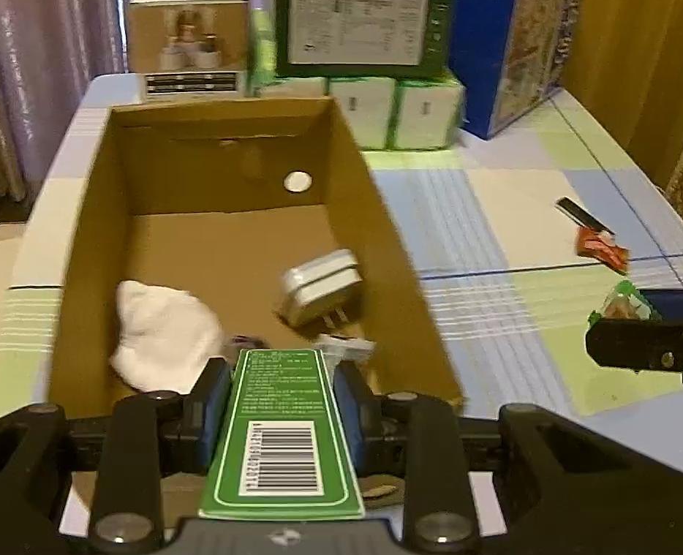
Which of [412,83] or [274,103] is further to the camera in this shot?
[412,83]

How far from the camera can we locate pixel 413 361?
33.9cm

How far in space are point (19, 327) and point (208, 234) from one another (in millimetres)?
207

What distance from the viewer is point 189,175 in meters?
0.516

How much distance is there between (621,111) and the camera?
38.83 inches

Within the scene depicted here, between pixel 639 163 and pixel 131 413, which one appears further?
pixel 639 163

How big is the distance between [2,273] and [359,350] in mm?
707

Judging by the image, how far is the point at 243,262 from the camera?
0.506 meters

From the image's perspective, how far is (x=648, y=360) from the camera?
6.90 inches

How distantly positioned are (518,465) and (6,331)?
46.2cm

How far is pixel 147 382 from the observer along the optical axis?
14.89 inches

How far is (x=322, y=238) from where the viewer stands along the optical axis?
1.769ft

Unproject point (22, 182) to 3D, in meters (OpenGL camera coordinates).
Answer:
(-1.093, 0.316, -1.625)

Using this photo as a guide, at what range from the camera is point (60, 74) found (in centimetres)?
146.9

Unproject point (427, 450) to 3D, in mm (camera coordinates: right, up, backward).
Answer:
(14, -28, -85)

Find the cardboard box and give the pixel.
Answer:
[227, 243]

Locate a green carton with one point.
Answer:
(281,433)

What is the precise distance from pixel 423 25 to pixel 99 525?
1.989 ft

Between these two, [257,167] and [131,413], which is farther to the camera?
[257,167]
